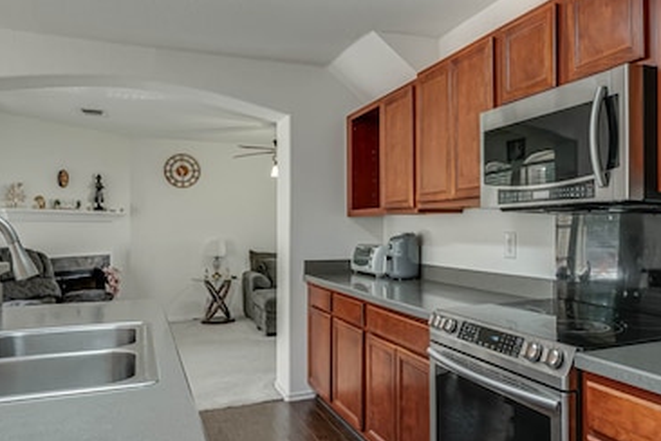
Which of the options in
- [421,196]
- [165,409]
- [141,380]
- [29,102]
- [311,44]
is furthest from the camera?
[29,102]

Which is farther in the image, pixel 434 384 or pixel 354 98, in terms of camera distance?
pixel 354 98

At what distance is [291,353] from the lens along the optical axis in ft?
13.2

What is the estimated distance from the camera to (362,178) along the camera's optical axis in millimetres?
4040

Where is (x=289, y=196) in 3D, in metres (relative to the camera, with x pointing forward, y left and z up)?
(4.02, 0.28, 0.17)

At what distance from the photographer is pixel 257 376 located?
15.3 ft

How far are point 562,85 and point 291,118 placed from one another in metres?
2.39

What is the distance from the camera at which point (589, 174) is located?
173cm

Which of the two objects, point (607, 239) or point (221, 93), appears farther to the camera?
point (221, 93)

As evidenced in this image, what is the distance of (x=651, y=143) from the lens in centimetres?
161

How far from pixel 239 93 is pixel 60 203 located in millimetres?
3694

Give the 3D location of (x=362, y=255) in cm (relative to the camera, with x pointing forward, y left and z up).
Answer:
(381, -23, -24)

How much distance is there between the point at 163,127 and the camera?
6.65 meters

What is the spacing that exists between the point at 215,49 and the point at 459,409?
2825 mm

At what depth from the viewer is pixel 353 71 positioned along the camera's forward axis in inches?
156

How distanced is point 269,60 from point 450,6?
57.2 inches

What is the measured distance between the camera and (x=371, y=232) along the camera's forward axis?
166 inches

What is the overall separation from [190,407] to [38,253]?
18.4 feet

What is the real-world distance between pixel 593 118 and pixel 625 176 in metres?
0.21

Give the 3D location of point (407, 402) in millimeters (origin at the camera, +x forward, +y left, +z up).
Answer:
(2518, -359, -835)

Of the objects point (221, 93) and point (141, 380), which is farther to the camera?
point (221, 93)

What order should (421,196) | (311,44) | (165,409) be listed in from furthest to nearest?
(311,44), (421,196), (165,409)

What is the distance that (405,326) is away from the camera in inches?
99.1
